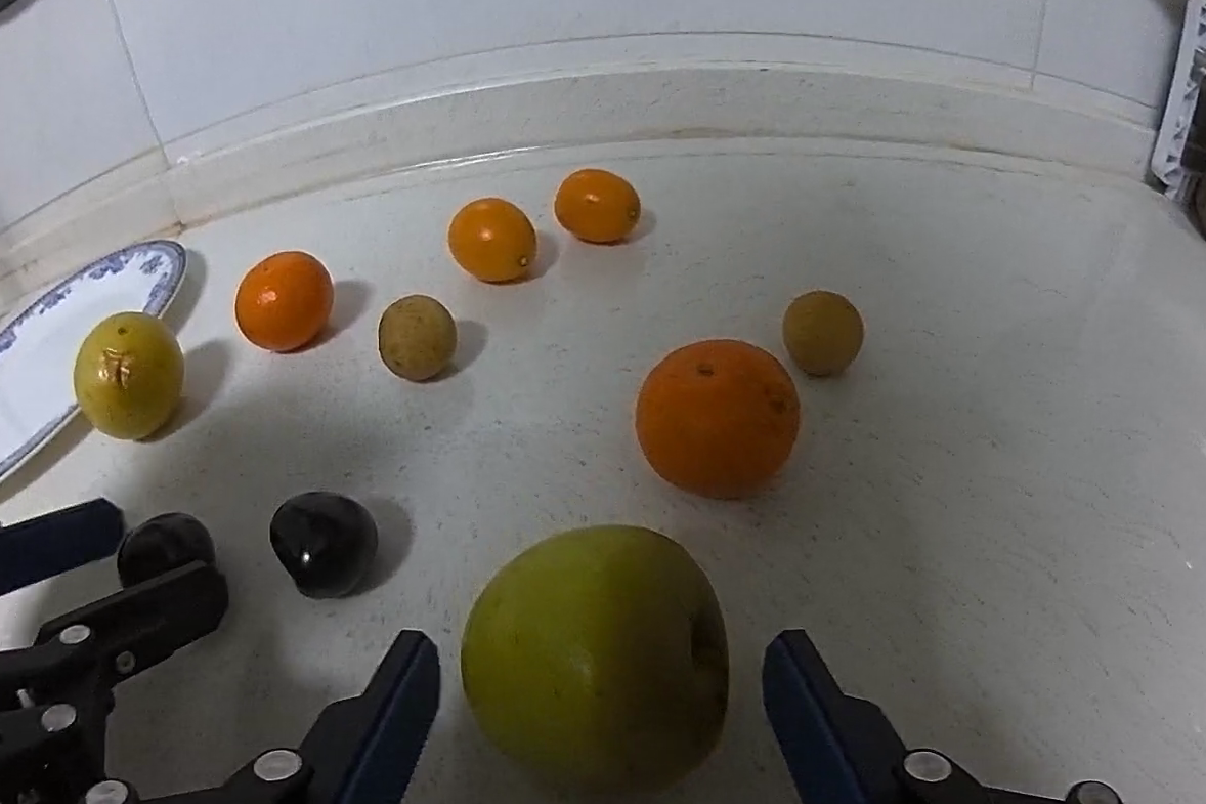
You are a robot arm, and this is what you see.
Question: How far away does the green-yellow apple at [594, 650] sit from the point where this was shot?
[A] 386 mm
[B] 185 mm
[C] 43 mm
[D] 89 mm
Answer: D

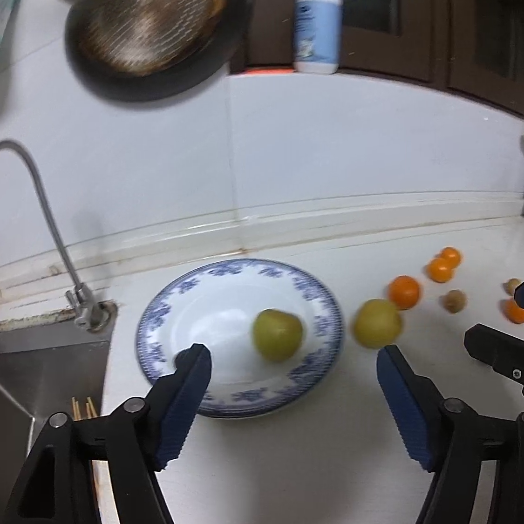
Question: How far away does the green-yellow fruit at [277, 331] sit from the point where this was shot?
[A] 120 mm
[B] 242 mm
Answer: B

